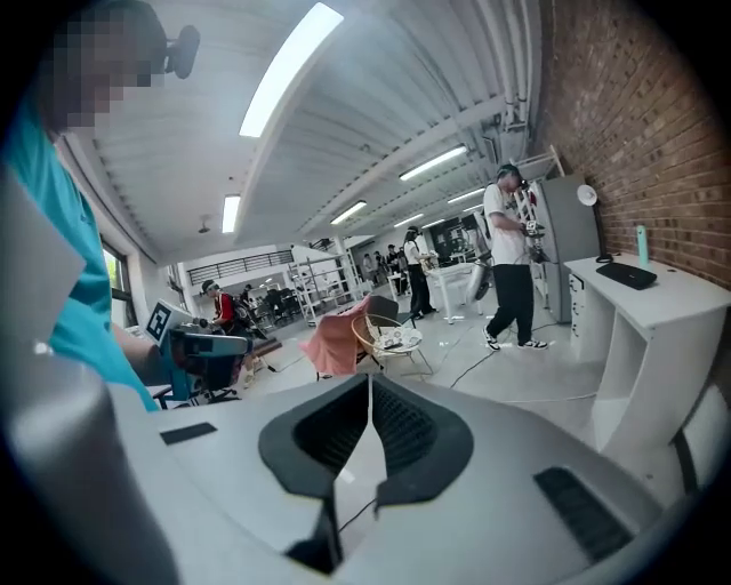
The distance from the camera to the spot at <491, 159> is 8.6 ft.
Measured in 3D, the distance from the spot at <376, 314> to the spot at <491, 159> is 13.0 ft.
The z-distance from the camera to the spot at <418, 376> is 5.1 ft.
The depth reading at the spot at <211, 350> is 0.7 ft.
